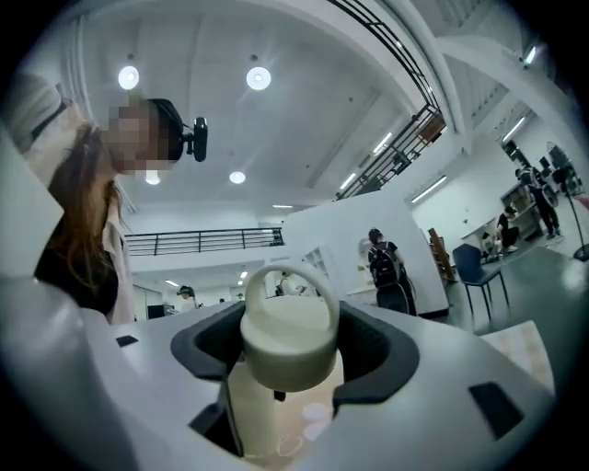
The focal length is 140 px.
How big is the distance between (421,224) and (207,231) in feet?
22.493

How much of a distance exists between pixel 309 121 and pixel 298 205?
3.890 meters

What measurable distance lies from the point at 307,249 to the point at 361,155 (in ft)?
18.384

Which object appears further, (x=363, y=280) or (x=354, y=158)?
(x=354, y=158)

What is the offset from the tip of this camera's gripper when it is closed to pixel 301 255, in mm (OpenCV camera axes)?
(272, 613, 4066)

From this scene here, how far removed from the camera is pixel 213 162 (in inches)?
171.28

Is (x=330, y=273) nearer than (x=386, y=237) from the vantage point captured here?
No

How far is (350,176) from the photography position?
7.085 m

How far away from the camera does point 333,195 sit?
27.490 ft

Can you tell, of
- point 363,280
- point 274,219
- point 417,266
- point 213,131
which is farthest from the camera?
point 274,219

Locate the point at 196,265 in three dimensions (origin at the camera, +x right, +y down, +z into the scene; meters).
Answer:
(-2.916, 0.974, 3.681)

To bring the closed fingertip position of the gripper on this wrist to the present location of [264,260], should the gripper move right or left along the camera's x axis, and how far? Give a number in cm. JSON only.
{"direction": "left", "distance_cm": 95.1}

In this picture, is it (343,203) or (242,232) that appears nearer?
(343,203)

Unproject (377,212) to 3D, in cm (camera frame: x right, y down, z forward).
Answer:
(144.6, -34.7, 213.7)

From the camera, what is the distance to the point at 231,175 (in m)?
4.270

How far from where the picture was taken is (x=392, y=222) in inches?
75.66

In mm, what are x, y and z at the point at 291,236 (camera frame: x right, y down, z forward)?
(-47, 119, 4695)

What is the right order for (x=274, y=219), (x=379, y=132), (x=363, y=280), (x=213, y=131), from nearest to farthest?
(x=363, y=280) < (x=213, y=131) < (x=379, y=132) < (x=274, y=219)

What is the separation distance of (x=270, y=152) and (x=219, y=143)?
1.871 metres

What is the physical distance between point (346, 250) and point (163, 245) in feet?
17.965

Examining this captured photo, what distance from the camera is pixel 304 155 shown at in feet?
17.787

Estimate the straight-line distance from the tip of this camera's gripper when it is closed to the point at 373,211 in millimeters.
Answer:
2568

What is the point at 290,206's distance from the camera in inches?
272.67

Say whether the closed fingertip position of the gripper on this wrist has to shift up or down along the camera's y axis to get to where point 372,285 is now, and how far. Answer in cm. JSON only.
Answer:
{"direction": "down", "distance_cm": 79.2}

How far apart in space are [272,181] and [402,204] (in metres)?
5.459

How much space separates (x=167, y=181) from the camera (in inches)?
154.61

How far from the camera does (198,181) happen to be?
4659mm
